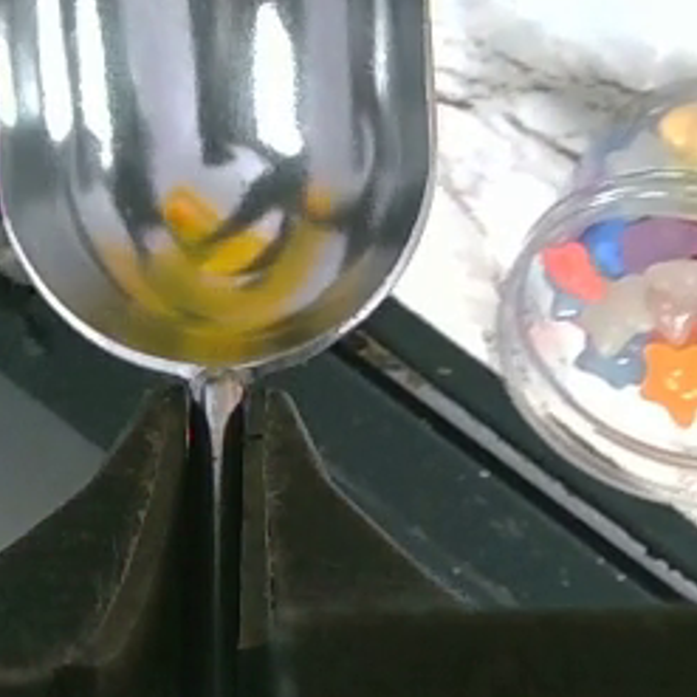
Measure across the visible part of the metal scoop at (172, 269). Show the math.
Physical size ≈ 4.6 cm
Opposite edges: (32, 276), (405, 259)
Size in the image = √((405 − 32)² + (276 − 259)²) = 373 px
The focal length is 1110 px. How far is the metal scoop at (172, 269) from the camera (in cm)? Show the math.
Depth = focal length × physical size ÷ size in the image = 1110 × 4.6 ÷ 373 = 13.7 cm
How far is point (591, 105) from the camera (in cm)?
29.0
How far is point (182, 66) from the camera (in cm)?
13.4
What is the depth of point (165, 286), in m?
0.137
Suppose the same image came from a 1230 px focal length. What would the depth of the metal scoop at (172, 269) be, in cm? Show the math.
Depth = focal length × physical size ÷ size in the image = 1230 × 4.6 ÷ 373 = 15.2 cm
